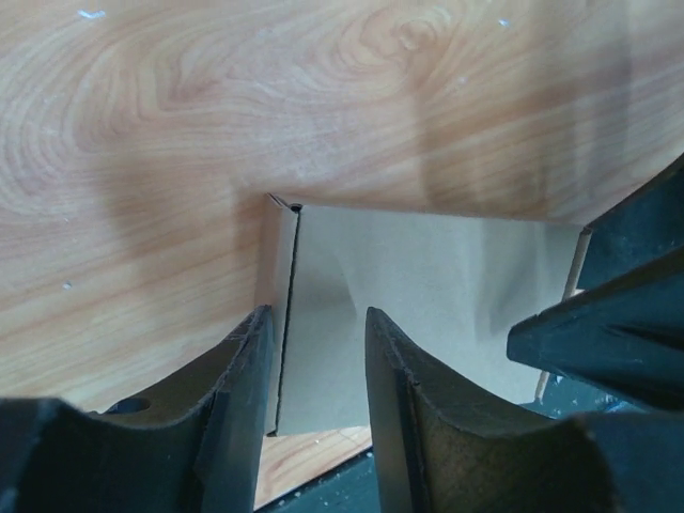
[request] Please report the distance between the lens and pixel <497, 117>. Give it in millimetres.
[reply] It's about 191 millimetres away.
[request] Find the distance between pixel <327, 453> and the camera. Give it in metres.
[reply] Approximately 0.209 metres.
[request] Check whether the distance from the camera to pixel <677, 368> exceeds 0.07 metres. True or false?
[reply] True.
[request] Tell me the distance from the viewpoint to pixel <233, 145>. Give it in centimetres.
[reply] It's roughly 15.2 centimetres from the lens.
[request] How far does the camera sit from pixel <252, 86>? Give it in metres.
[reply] Looks like 0.149 metres.
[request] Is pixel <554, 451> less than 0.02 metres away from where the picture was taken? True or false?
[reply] False.
